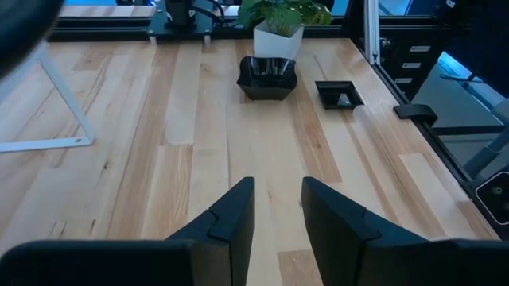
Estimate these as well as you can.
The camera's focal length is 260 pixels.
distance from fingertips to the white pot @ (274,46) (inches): 14.5
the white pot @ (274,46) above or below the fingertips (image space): above
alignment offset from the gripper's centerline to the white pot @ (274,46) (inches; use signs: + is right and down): (0.8, -2.5)
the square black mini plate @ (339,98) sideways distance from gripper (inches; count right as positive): 4.7
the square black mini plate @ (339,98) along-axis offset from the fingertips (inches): 12.2
